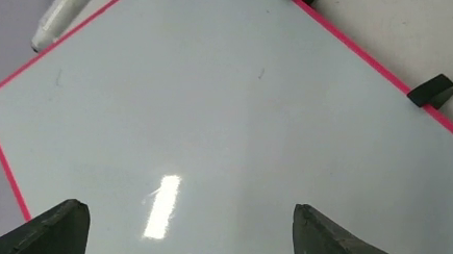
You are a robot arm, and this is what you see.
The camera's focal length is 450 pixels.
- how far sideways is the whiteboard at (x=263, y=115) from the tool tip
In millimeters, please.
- Approximately 51 millimeters to the right.
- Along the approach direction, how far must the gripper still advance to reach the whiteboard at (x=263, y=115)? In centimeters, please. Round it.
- Close to 17 centimeters.
